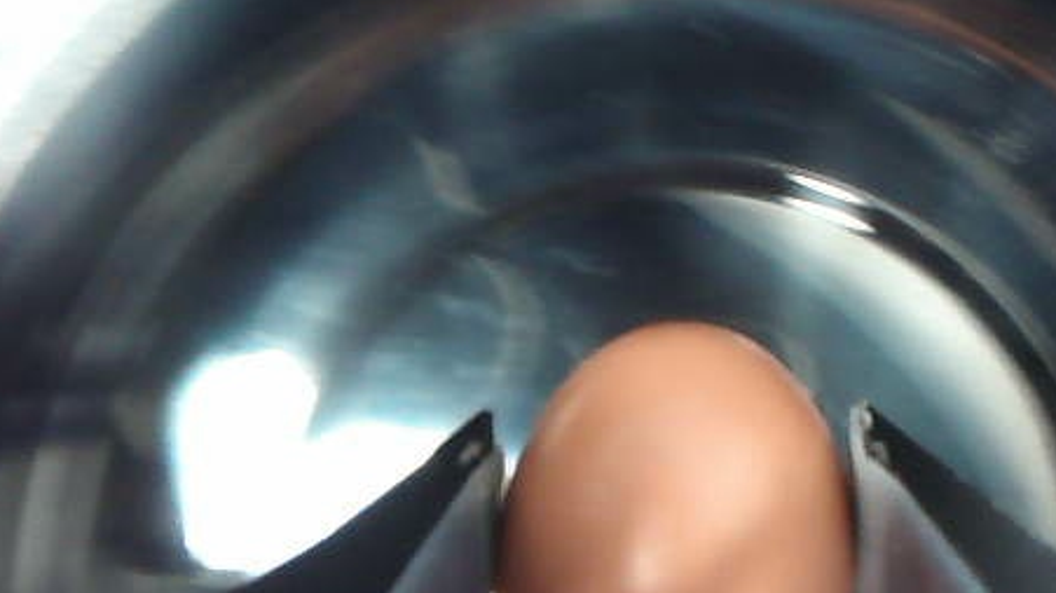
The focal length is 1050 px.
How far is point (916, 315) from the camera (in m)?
0.181
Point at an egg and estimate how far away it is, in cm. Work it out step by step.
Position in the image: (675, 556)
Edges: (498, 579), (850, 529)
Size in pixels = sqrt((850 - 498)^2 + (579 - 529)^2) = 356 px
Actual size ≈ 3.9 cm
Depth = focal length * actual size / size in pixels = 1050 * 3.9 / 356 = 11.5 cm
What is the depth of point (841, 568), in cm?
11.6
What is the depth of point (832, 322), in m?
0.181
